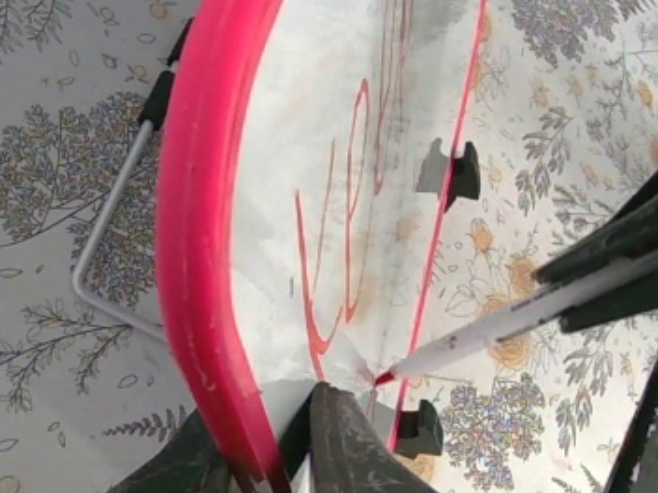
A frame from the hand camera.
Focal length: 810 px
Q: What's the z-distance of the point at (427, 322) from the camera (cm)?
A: 41.0
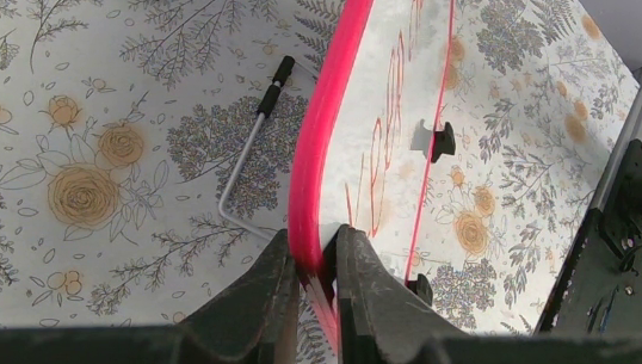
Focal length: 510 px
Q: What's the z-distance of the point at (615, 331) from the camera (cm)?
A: 53.1
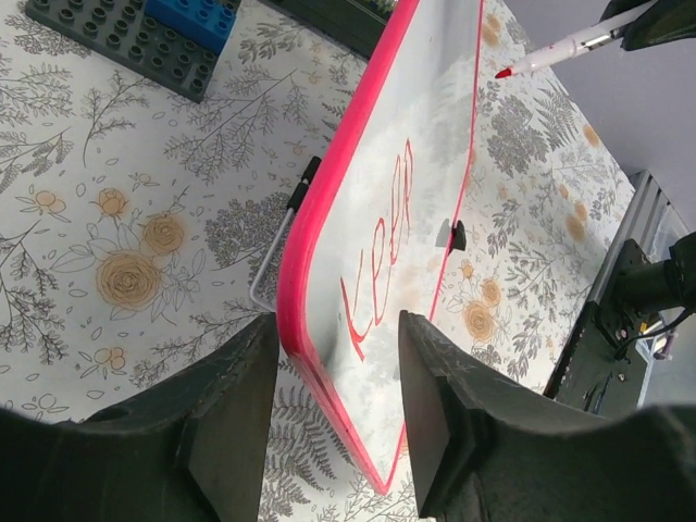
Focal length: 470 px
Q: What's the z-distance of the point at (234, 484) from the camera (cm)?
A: 8.4
